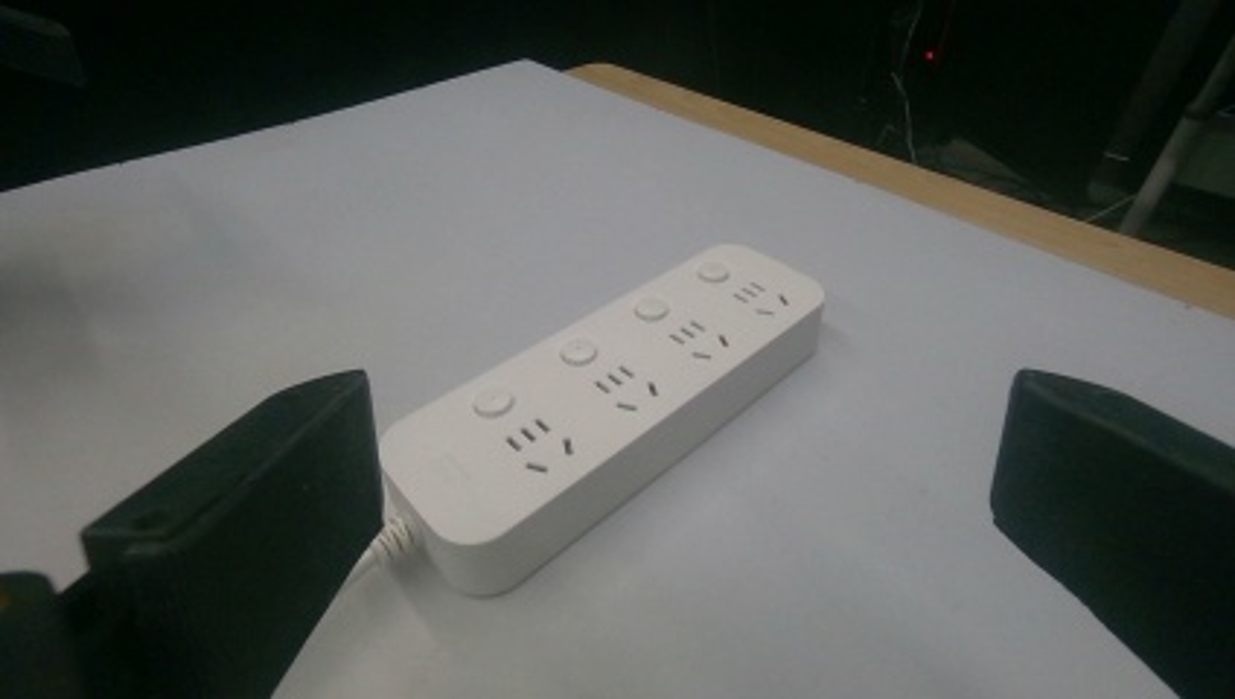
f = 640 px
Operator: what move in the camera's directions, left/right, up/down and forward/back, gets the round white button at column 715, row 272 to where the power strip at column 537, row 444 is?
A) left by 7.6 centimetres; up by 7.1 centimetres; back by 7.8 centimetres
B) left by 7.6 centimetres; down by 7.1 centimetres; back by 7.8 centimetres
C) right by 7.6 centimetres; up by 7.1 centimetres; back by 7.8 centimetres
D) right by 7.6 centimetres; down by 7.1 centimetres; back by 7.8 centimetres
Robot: B
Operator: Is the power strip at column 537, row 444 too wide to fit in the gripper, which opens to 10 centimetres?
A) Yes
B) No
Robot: B
